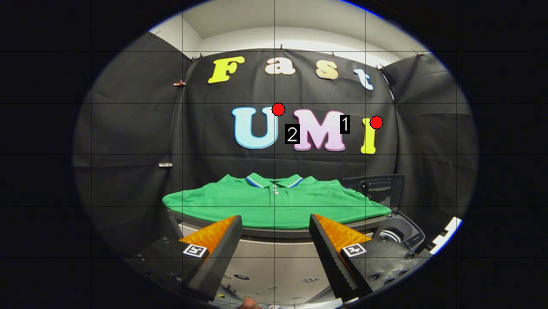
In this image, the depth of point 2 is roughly 88.7cm.
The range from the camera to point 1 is 88.4cm.
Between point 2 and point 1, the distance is 79.0cm.
